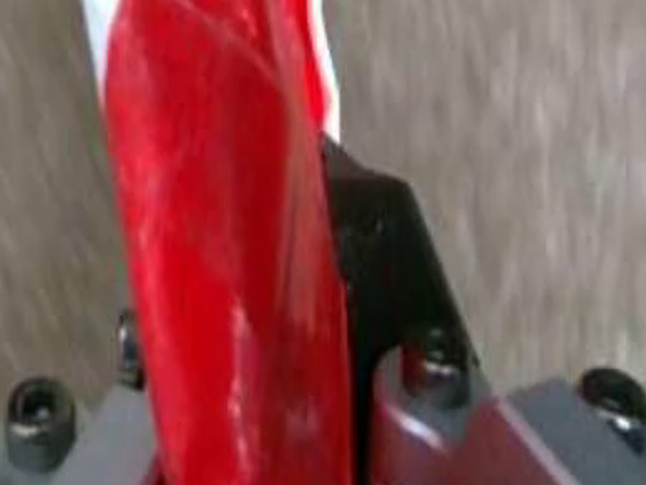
Input: Range to the spot at pixel [480, 117]?
A) 10.2 centimetres B) 37.0 centimetres C) 5.3 centimetres D) 19.4 centimetres
Output: D) 19.4 centimetres
Input: I need the depth offset of the spot at pixel [386, 460] relative to the spot at pixel [181, 417], please.
Output: 2.3 centimetres
Input: does the spot at pixel [397, 342] exceed 20 centimetres in distance from the camera
A) Yes B) No
Output: B) No
Input: How far does the spot at pixel [326, 414] lie from the point of view of this shot?
A) 8.2 centimetres B) 4.4 centimetres
Output: A) 8.2 centimetres
Input: Could you check if the spot at pixel [268, 440] is closer to the camera than 10 centimetres?
A) Yes B) No
Output: A) Yes
